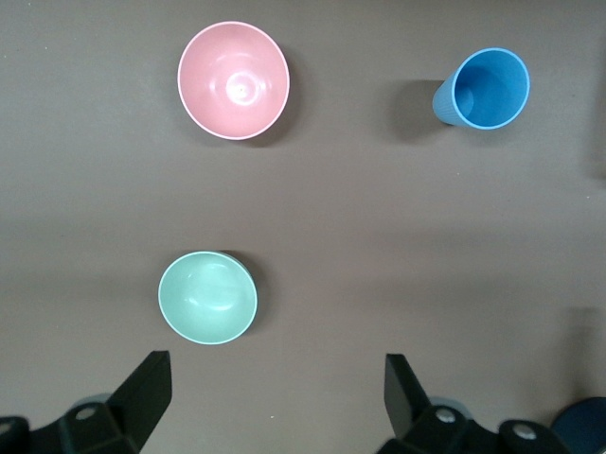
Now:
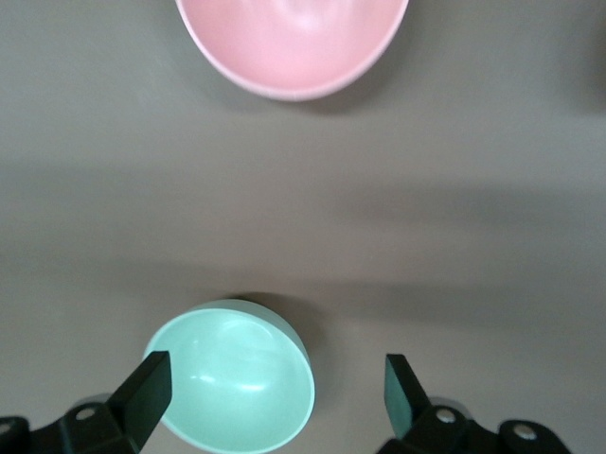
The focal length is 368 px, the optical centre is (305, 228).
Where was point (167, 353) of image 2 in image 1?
on the gripper
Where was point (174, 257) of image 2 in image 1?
[174, 230]
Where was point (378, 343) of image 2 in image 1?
[295, 276]
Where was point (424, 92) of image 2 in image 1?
[308, 134]
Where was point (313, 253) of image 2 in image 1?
[255, 224]
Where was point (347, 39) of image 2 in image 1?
[264, 110]
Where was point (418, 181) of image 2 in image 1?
[308, 180]
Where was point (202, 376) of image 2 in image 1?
[190, 300]
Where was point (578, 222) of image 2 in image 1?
[394, 200]
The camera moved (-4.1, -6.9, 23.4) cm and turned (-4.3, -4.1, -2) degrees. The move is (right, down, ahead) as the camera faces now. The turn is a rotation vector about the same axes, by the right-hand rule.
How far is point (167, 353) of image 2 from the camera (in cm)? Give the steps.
Match in image 1: it moves with the camera, so can't triangulate
Depth ≈ 14.7 cm
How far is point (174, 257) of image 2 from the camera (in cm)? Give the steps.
Match in image 1: (174, 230)
Lens distortion: small
Without the rotation = (174, 230) rotated by (4.3, 4.1, 2) degrees = (203, 199)
Parallax in y = 199 - 257 = -58 px
Pixels from centre = 199 - 228 = -29 px
Depth = (focal length · move down - pixels from centre · move ahead) / parallax = (368 · (-6.9) - (-29) · 23.4) / (-58) = (-2539.2 - (-678.6)) / (-58) = -1860.6 / (-58) = 32.1 cm
